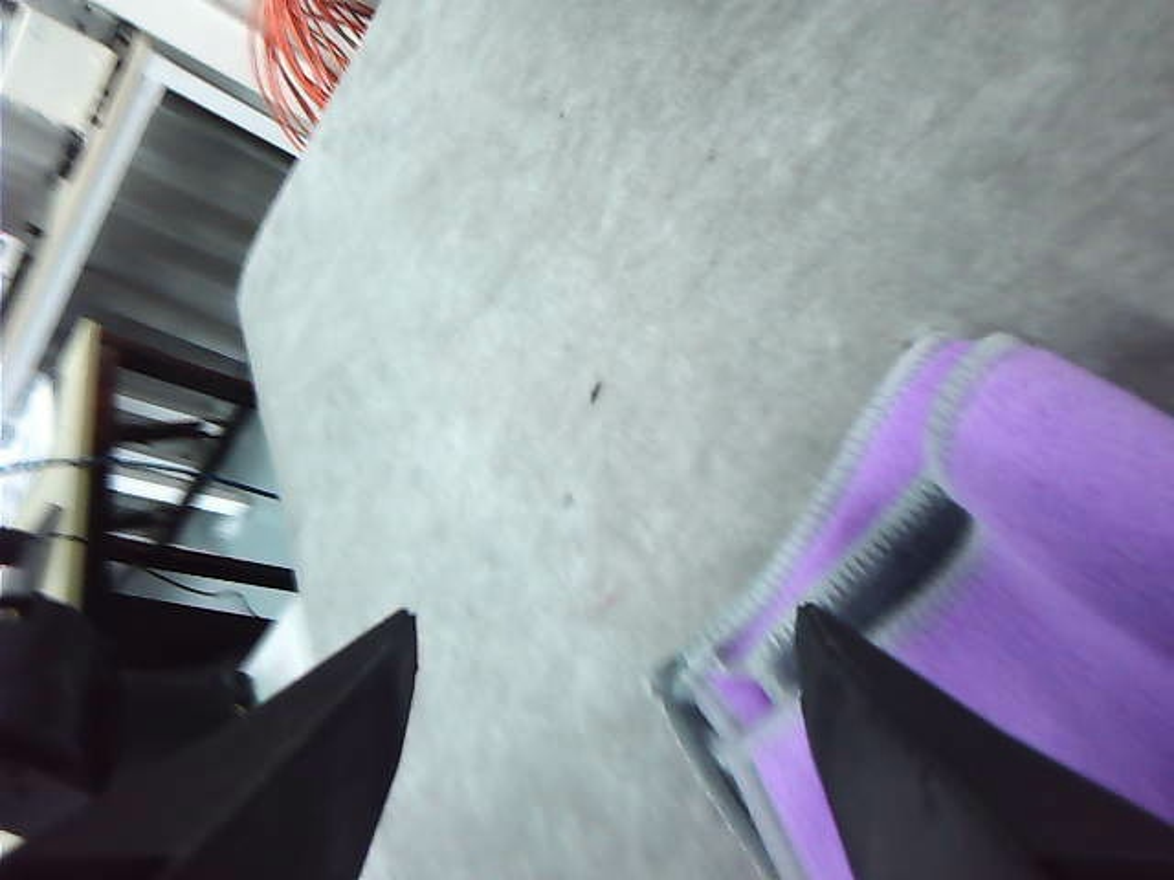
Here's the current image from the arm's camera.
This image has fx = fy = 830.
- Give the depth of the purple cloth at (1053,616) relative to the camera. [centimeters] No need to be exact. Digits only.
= 14
